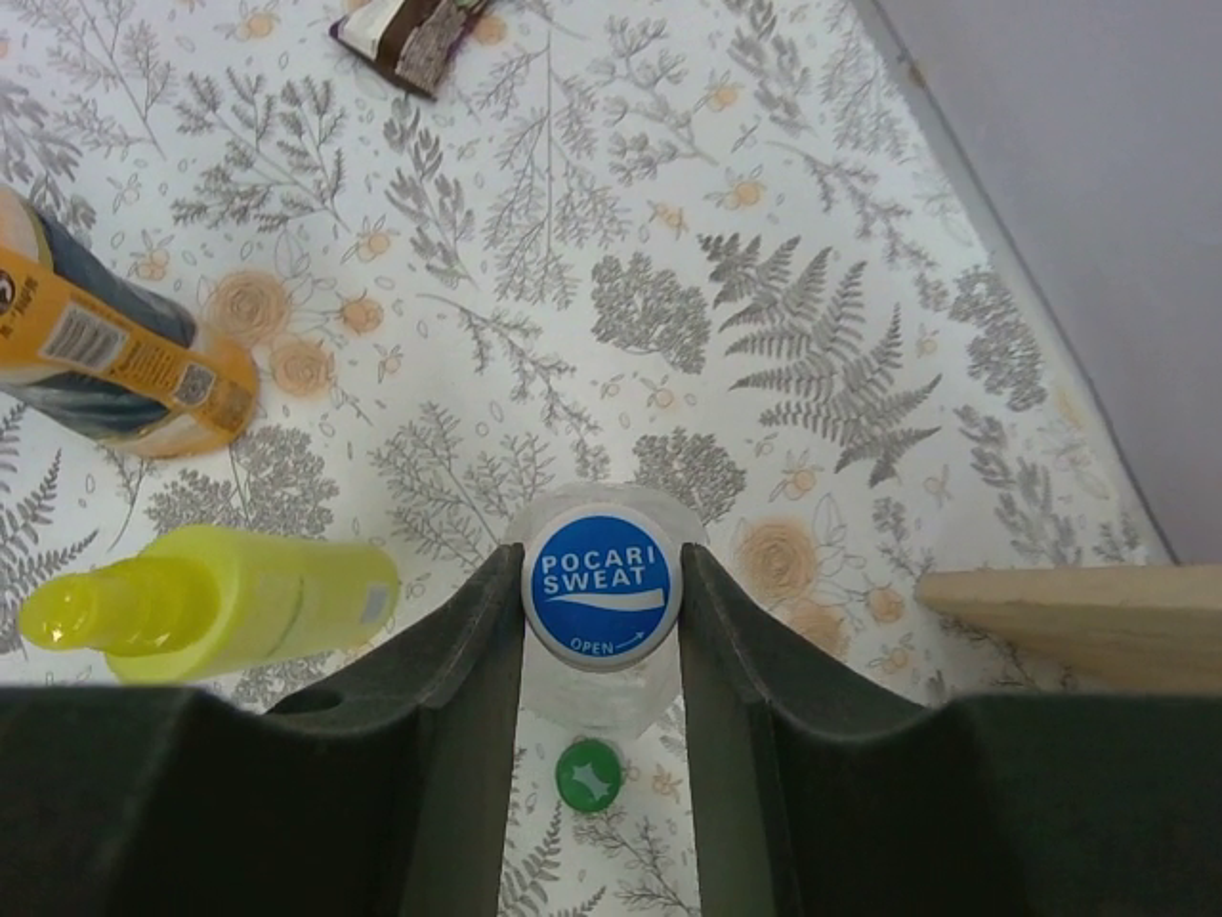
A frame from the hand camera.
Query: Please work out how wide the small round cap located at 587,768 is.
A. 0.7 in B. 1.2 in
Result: B. 1.2 in
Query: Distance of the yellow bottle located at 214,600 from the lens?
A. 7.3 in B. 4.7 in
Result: A. 7.3 in
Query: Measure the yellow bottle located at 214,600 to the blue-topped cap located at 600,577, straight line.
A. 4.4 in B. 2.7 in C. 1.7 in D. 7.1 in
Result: A. 4.4 in
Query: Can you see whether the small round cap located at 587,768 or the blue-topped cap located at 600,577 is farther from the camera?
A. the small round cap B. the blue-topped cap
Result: A. the small round cap
